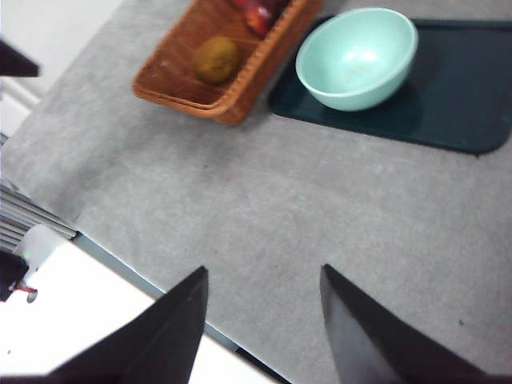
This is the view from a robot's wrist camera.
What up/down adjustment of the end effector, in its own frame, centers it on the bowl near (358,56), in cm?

It's 6.6 cm up.

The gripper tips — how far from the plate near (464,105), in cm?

approx 32.4 cm

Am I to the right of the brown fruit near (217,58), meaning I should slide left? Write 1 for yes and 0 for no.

1

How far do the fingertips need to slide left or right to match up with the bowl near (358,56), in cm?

Should be 11.2 cm right.

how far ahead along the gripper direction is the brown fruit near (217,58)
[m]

It's 0.407 m.

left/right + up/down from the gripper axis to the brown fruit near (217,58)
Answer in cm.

You'd move 6.0 cm left and 6.2 cm up.

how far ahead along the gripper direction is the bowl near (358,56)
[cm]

I'd say 34.9 cm.

